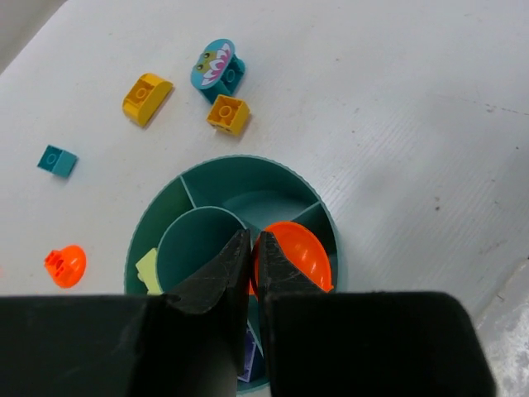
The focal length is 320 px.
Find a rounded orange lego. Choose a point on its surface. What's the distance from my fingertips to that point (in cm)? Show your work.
Where the fingertips would meet: pixel (254, 238), depth ≈ 14.9 cm
Rounded orange lego: pixel (64, 265), depth ≈ 35.2 cm
Ahead = object depth − fingertip depth = 35.2 − 14.9 = 20.3 cm
Right of the fingertips ≈ -21.6 cm
Down from the fingertips ≈ 5.2 cm
Distance = √(ahead² + right² + down²) = √(20.3² + (-21.6)² + 5.2²) = 30.1 cm
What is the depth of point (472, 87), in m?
0.279
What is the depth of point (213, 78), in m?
0.332
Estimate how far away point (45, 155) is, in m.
0.395
